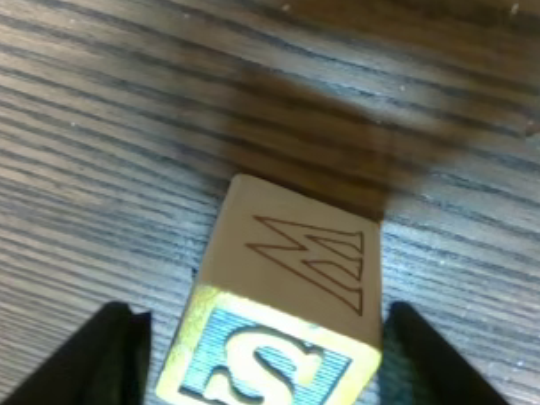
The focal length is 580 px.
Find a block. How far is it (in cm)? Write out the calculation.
Position in the image: (270, 365)
Edge pixels: (194, 286), (378, 352)
Size in the image = sqrt((378 - 194)^2 + (352 - 286)^2) = 195 px
True size ≈ 2.9 cm
Distance = focal length * true size / size in the image = 580 * 2.9 / 195 = 8.6 cm
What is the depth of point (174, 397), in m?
0.10
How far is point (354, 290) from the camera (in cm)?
9.3
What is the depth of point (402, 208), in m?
0.11
